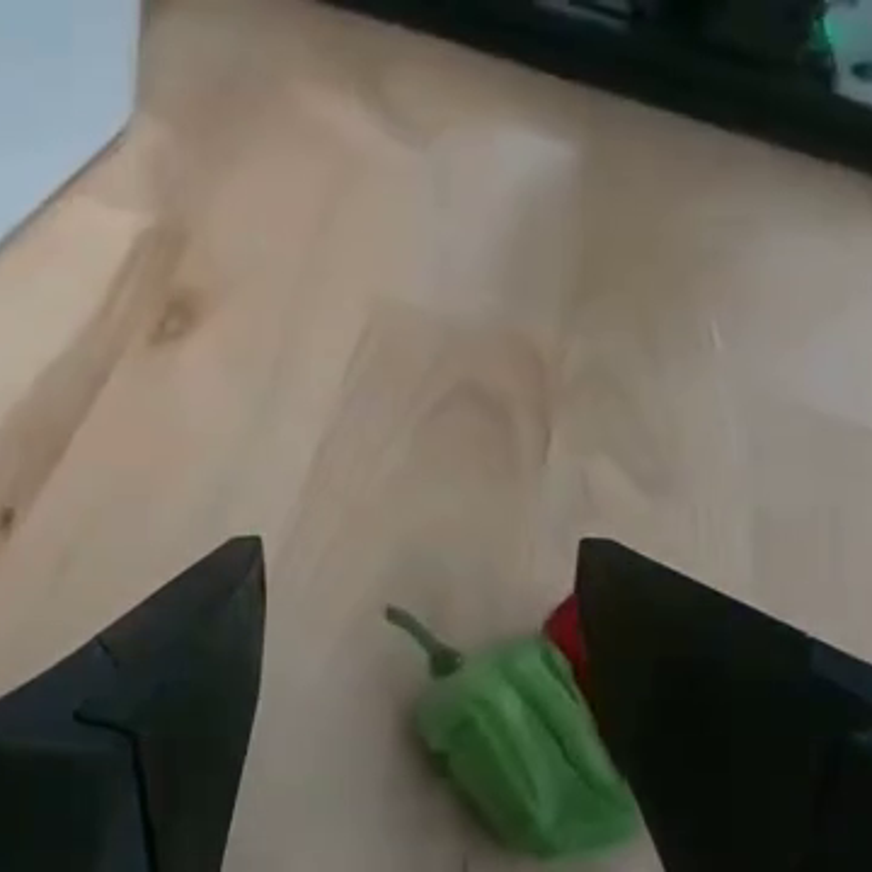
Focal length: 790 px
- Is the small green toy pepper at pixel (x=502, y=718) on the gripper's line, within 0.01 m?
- nope
